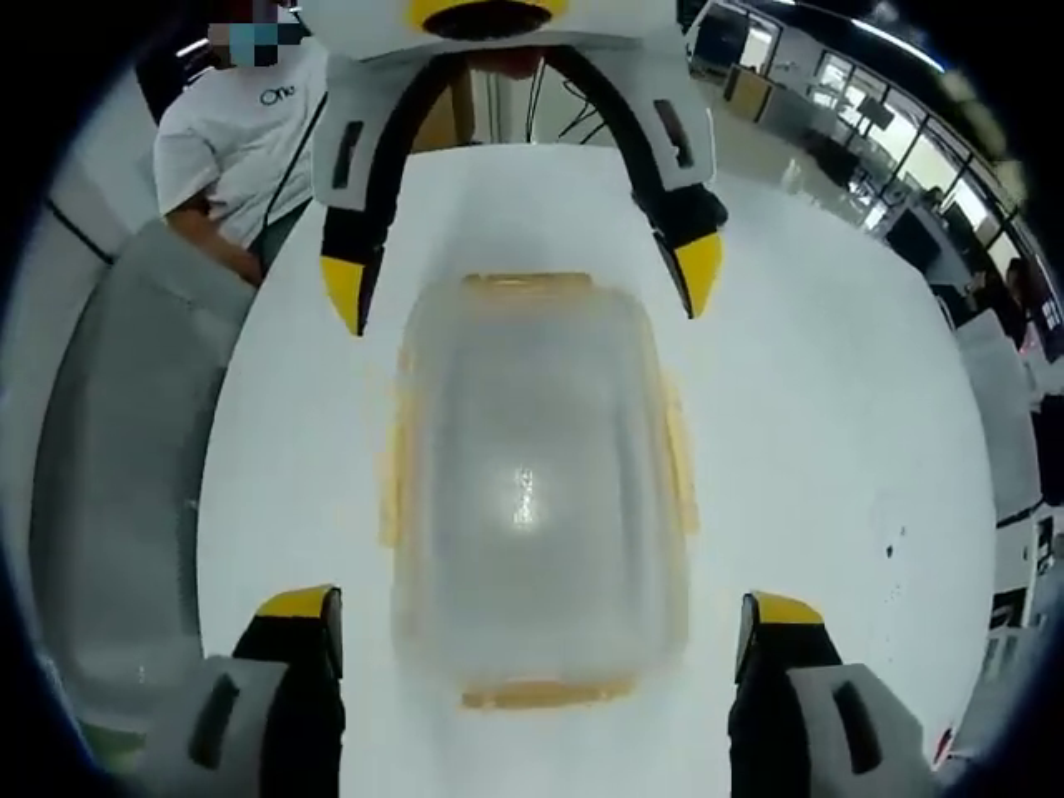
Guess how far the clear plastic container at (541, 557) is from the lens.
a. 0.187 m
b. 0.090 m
a. 0.187 m
